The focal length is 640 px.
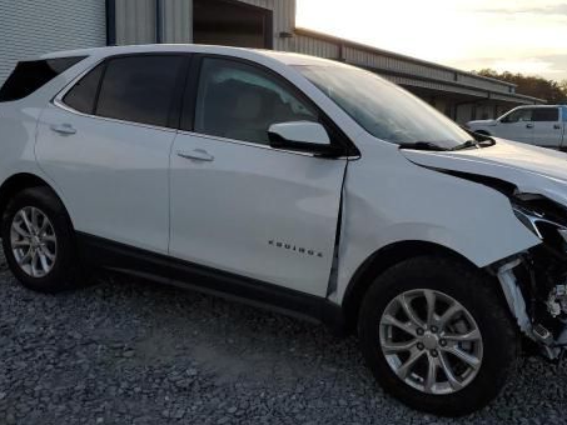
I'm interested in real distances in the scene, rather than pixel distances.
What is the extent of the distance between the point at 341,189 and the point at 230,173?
0.70m

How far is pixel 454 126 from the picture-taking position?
4.21 meters

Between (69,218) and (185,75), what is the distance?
1.30 m

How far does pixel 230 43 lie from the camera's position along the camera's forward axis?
23300 millimetres

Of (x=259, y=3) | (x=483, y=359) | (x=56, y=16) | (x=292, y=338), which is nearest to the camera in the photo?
(x=483, y=359)

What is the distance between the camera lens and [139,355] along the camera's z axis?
374cm

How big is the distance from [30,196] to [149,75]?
49.2 inches

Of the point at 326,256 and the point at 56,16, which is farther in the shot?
the point at 56,16

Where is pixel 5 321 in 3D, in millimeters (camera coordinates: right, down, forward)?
(-1785, 706, 4184)

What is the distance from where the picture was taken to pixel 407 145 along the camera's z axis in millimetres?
3314

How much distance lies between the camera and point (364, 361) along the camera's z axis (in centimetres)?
345

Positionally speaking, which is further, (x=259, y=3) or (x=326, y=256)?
(x=259, y=3)

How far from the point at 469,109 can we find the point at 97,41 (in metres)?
37.2

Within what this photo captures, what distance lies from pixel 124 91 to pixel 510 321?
2.82 meters

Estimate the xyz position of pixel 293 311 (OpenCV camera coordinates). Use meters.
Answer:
(0.06, 0.54, 3.43)

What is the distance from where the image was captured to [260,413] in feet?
10.2

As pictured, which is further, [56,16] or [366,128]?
[56,16]

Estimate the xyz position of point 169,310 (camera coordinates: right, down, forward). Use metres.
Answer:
(-0.79, 0.68, 4.46)

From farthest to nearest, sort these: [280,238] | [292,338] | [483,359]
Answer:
[292,338]
[280,238]
[483,359]

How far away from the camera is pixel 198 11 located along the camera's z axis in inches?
766

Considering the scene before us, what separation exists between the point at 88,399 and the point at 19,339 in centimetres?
96

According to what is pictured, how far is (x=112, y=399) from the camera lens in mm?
3214

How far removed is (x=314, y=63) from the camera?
397cm
